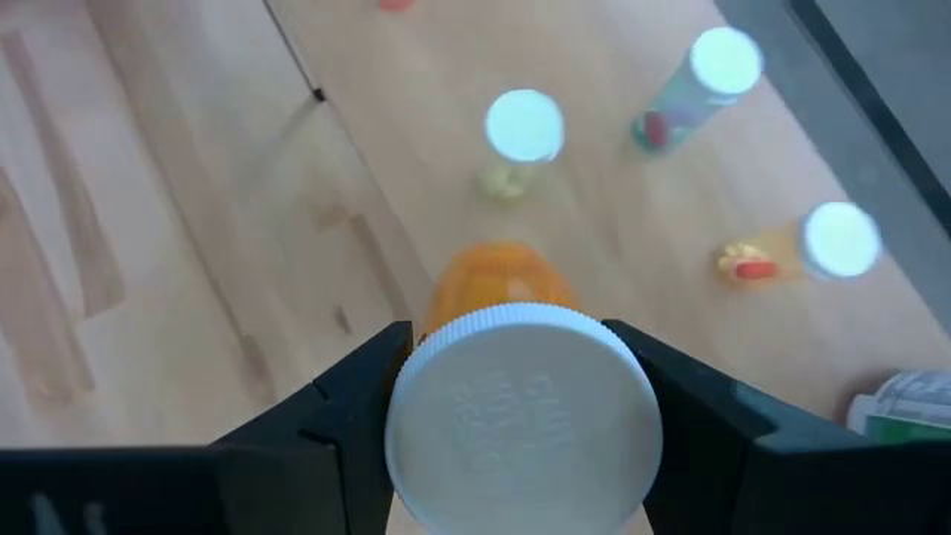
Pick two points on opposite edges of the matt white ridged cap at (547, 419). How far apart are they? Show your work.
Physical span ≈ 4.2 cm
Edge pixels: (388, 419), (660, 419)
Apparent span = 660 - 388 = 272 px
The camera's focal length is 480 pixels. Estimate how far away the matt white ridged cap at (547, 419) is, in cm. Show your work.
Distance from the camera = focal length × physical span / apparent span = 480 × 4.2 / 272 = 7.4 cm
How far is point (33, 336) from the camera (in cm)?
33.5
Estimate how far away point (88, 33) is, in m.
0.37
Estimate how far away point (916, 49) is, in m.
1.36
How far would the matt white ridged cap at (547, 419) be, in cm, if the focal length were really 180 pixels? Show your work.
Distance from the camera = focal length × physical span / apparent span = 180 × 4.2 / 272 = 2.8 cm
